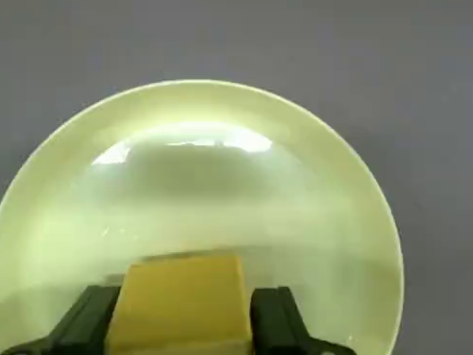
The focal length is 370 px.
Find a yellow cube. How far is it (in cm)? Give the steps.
Pixel: (179, 314)
Endpoints: (108, 330), (251, 330)
Size in the image = 251 - 108 = 143 px
Physical size ≈ 4.5 cm
Depth = focal length * physical size / size in the image = 370 * 4.5 / 143 = 11.6 cm
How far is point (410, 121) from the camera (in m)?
0.18
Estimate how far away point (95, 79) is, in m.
0.18
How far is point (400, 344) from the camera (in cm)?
19.2
